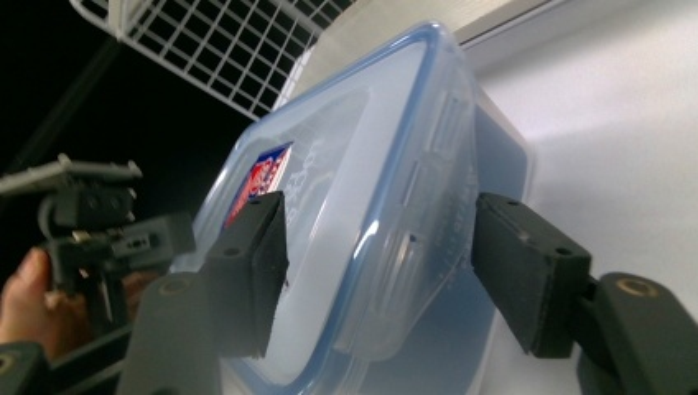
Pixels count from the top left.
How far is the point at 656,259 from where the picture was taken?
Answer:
Maybe 9.5 cm.
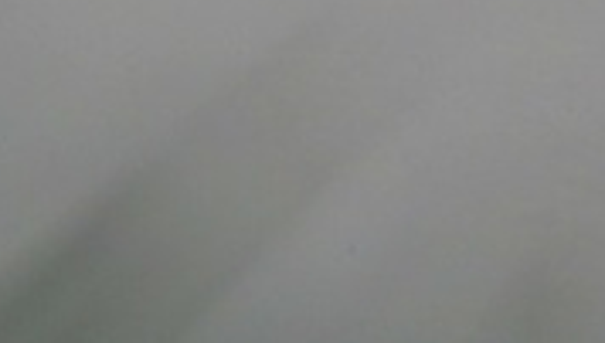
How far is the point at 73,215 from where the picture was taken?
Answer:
Maybe 14.3 cm.
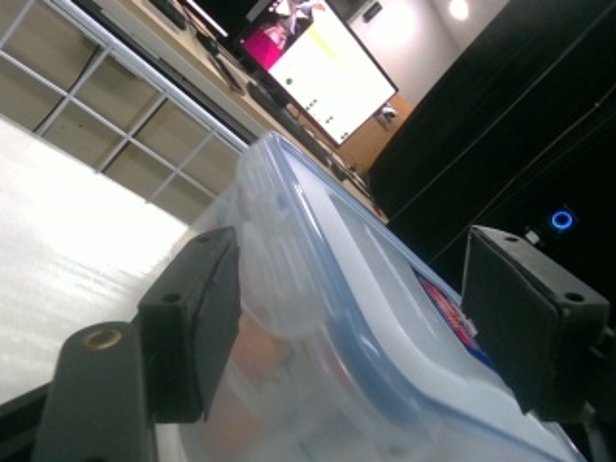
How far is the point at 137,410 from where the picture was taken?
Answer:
Maybe 5.3 cm.
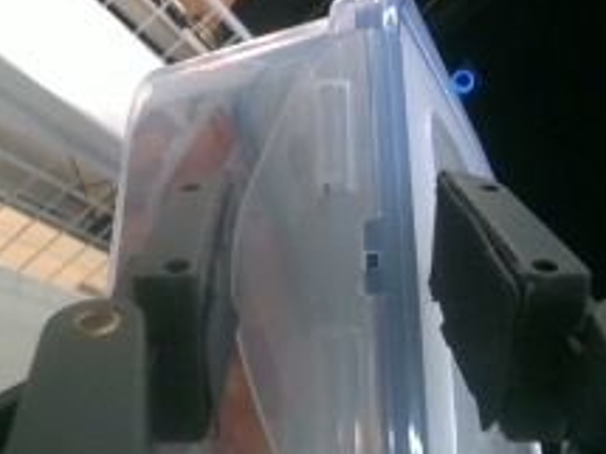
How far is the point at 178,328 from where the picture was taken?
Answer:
Maybe 7.8 cm.
